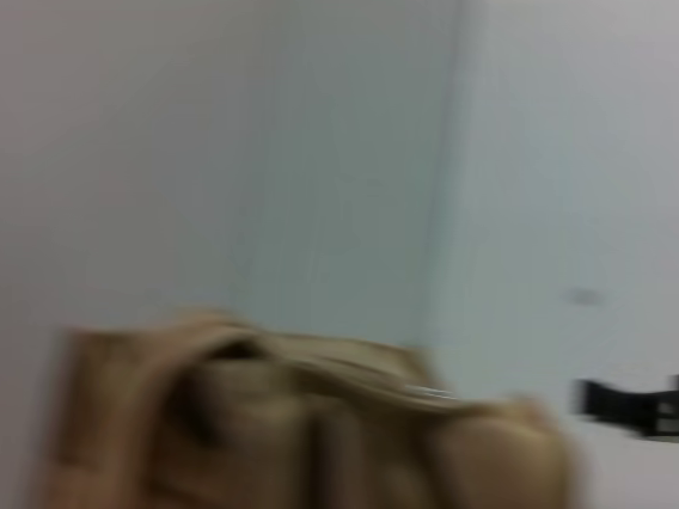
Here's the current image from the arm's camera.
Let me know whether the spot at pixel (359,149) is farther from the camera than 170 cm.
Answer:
Nope.
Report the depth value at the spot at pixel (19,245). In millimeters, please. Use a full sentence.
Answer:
The camera sees the spot at pixel (19,245) at a depth of 522 mm.
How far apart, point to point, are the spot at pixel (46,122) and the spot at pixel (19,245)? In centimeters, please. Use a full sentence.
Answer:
The vector from the spot at pixel (46,122) to the spot at pixel (19,245) has a length of 9.2 cm.
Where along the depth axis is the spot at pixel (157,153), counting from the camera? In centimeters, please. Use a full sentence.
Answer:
Looking through the camera, the spot at pixel (157,153) is about 63.1 cm away.
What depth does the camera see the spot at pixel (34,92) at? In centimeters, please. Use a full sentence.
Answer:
The range from the camera to the spot at pixel (34,92) is 52.3 cm.
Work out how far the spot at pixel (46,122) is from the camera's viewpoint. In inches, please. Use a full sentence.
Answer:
The range from the camera to the spot at pixel (46,122) is 21.0 in.
